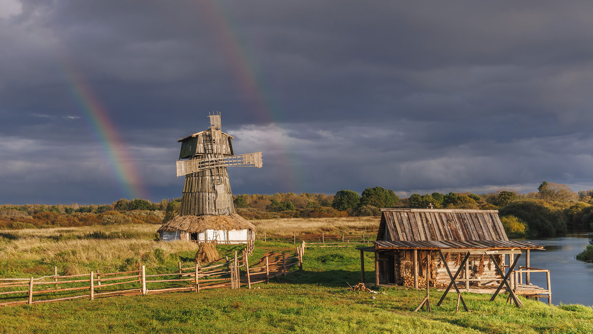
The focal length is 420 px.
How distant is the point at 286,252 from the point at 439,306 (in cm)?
2118

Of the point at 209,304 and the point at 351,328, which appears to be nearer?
the point at 351,328

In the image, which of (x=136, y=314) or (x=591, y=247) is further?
(x=591, y=247)

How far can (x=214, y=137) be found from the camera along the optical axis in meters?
45.8

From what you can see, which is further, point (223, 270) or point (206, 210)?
point (206, 210)

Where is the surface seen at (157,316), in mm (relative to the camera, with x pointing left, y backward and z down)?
(4749, -14508, 5130)

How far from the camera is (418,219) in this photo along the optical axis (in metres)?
22.4

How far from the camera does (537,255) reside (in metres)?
45.3

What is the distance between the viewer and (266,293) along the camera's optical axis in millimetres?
19531

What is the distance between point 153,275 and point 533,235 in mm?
67455

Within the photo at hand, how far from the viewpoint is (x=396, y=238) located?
2134cm

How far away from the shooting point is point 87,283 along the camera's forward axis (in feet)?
70.1

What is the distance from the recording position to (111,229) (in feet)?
162

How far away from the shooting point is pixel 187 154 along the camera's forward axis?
150 ft

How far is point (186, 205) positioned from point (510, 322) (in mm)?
35505

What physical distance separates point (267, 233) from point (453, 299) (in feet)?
126

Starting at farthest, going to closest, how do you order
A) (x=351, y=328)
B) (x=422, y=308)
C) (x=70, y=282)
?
(x=70, y=282) → (x=422, y=308) → (x=351, y=328)

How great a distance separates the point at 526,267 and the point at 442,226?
15.1ft

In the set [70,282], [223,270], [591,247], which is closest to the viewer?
[70,282]

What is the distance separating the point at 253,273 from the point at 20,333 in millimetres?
11734

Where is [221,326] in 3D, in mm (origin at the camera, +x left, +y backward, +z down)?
(2314, -13141, 4941)

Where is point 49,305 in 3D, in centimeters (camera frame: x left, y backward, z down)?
(991, -1702, 556)

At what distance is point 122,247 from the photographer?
98.3ft
